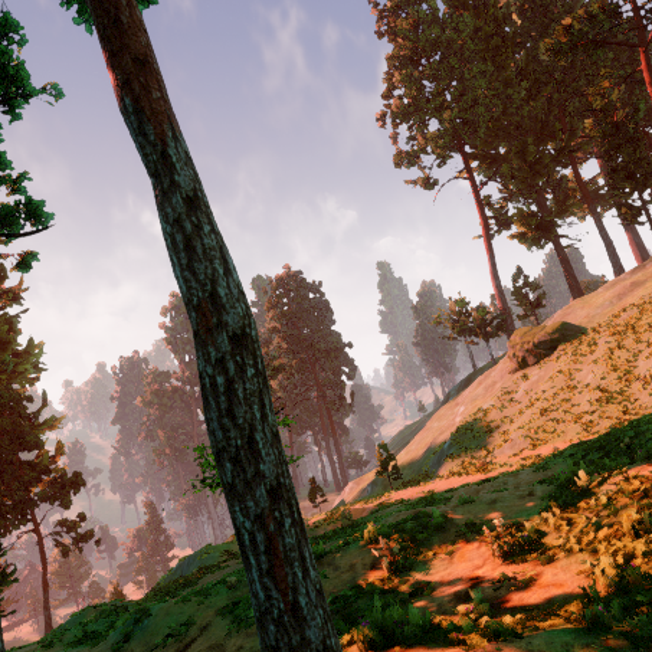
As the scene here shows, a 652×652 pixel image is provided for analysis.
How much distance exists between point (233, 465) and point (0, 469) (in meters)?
48.1

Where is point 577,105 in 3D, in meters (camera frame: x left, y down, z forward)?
(-27.26, -23.56, 49.05)

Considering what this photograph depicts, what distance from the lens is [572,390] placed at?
26.5m

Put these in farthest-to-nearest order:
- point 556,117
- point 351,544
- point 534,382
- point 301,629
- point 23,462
1. point 556,117
2. point 23,462
3. point 534,382
4. point 351,544
5. point 301,629

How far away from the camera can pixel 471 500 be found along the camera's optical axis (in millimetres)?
12382

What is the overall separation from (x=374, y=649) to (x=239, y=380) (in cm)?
391

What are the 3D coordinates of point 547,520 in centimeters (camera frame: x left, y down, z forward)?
(-456, 400, 892)

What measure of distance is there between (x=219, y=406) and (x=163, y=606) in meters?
11.4

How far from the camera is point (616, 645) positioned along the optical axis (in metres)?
4.02

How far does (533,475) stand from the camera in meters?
14.6

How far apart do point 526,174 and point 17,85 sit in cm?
5185

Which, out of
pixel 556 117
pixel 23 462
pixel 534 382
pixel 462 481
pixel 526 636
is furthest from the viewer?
pixel 556 117

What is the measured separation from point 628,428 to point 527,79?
55539 millimetres

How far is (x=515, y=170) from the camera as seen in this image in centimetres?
5201

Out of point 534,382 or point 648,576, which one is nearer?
point 648,576

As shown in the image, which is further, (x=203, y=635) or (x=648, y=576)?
(x=203, y=635)

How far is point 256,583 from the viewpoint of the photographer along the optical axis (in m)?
3.93

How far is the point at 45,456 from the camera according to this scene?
150ft

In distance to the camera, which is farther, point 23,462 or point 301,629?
point 23,462

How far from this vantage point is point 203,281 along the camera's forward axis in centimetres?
440

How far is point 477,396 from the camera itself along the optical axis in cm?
4052

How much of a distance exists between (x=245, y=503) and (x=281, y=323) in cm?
6799

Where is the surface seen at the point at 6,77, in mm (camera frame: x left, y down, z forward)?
(8836, -6883, 13944)
